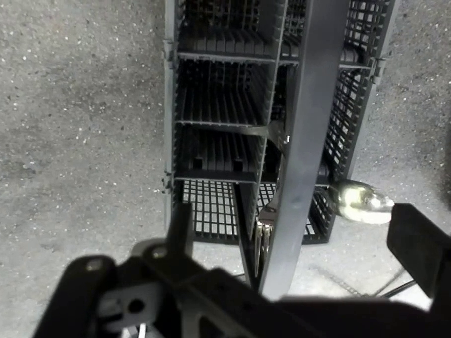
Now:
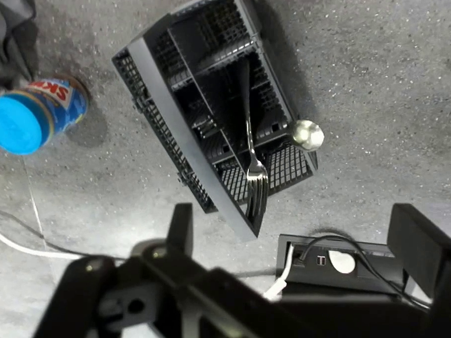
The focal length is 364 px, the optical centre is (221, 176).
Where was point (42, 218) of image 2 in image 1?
out of view
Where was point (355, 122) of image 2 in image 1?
[125, 162]
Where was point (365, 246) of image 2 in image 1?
hidden
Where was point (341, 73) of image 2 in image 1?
[78, 115]
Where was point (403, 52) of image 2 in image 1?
[131, 74]
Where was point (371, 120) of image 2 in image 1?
[141, 155]
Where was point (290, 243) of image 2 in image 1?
hidden
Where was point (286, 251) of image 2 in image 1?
hidden
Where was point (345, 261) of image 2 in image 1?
hidden
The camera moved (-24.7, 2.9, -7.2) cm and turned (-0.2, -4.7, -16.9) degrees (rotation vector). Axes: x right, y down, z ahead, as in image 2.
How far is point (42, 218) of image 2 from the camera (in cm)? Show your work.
In image 1: out of view, so can't triangulate
Depth by eye ≈ 67.4 cm
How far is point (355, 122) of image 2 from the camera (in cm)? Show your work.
In image 1: (125, 162)
Lens distortion: small
Corrected for the turn = (125, 162) rotated by (0.2, 4.7, 16.9) degrees = (164, 138)
Parallax in x = 164 - 355 = -191 px
Pixels from centre = 164 - 221 = -57 px
Depth = (focal length · move right - pixels from centre · move ahead) / parallax = (364 · (-24.7) - (-57) · (-7.2)) / (-191) = (-8990.8 - 410.4) / (-191) = -9401.2 / (-191) = 49.2 cm
